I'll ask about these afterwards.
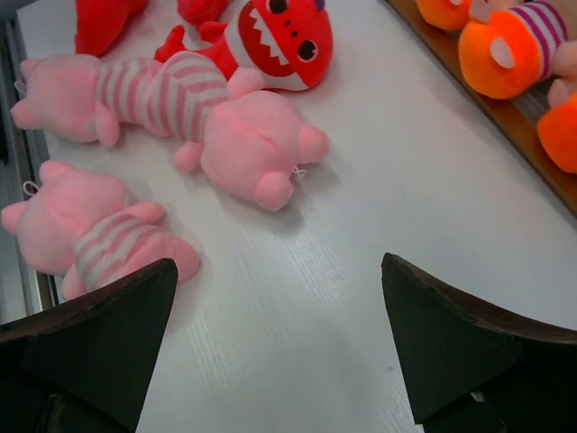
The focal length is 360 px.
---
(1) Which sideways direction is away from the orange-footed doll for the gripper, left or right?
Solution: left
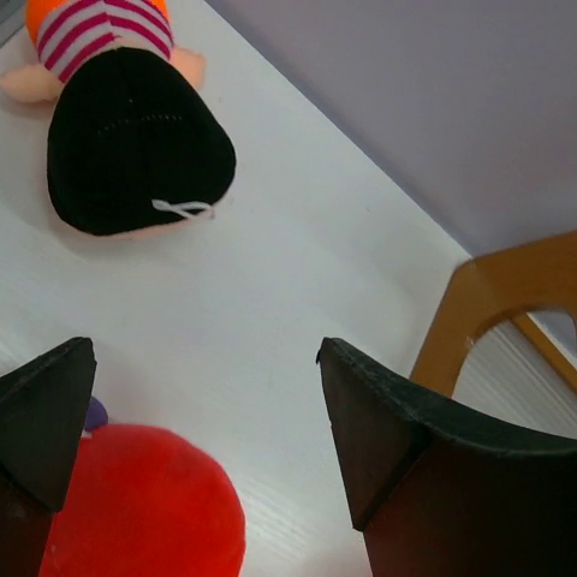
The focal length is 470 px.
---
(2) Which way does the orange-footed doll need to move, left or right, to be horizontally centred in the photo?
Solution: right
